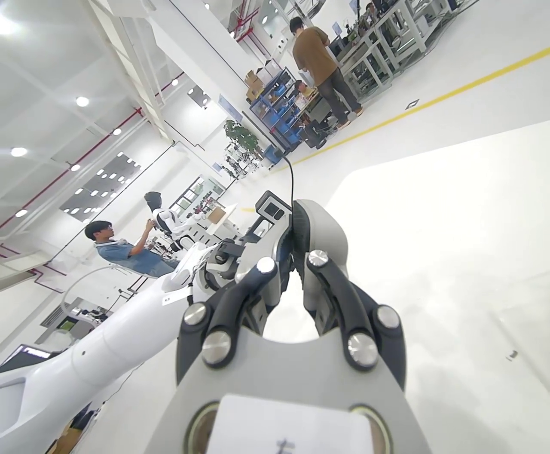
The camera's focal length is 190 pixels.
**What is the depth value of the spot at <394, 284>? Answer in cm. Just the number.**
32

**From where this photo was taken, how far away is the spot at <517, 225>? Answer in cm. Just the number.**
25

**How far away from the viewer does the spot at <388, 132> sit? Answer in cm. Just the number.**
221

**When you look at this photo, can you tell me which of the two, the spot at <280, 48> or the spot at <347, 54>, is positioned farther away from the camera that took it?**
spot at <280, 48>

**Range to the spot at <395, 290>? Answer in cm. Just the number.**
31

